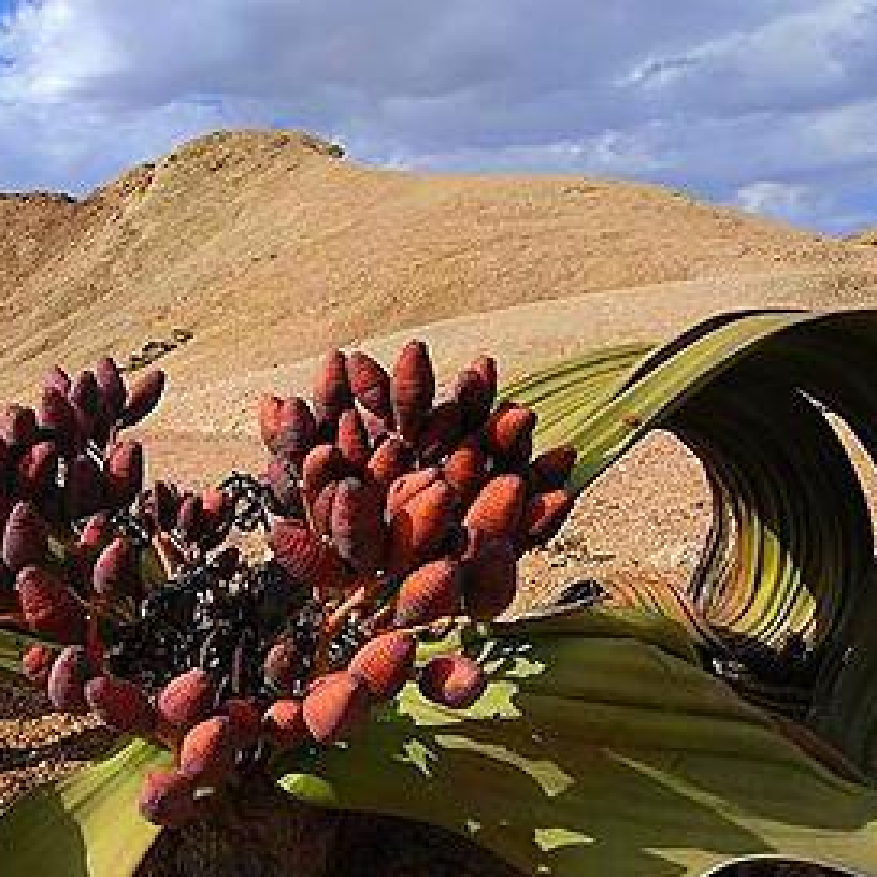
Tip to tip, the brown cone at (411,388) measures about 0.06 meters.
